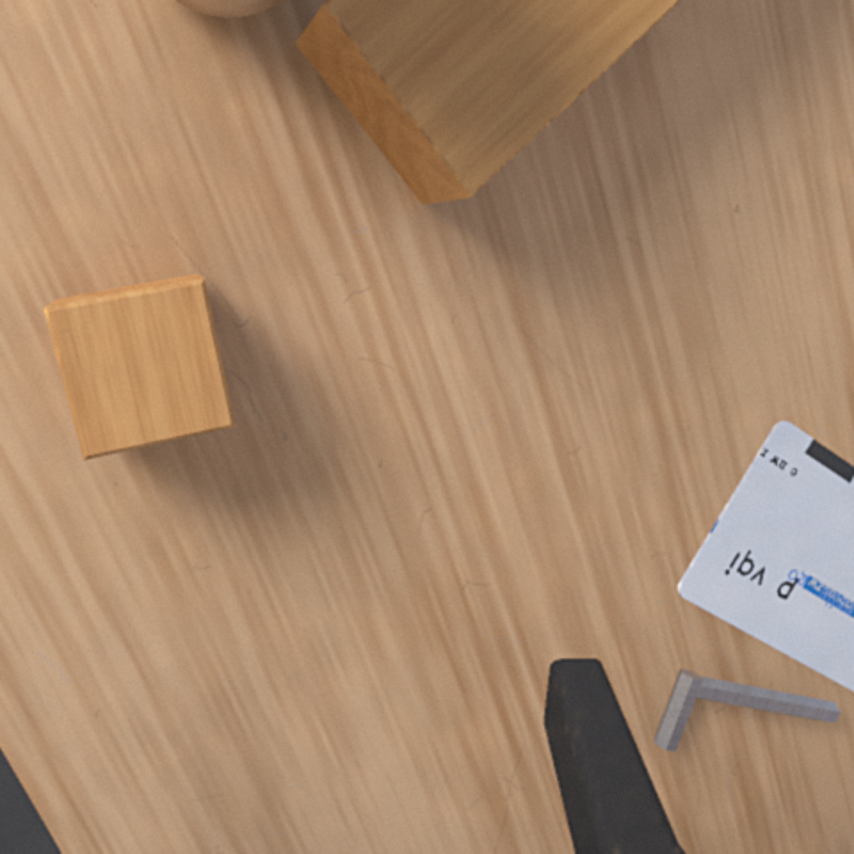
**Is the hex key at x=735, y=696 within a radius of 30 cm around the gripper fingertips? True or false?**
True.

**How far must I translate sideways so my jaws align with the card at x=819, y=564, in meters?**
Right: 0.146 m.

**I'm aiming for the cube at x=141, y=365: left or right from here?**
Left.

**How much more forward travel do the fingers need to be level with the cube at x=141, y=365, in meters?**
About 0.041 m.

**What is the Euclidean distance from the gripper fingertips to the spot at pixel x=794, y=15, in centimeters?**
About 19.6 cm.

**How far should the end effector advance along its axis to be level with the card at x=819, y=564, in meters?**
About 0.089 m.

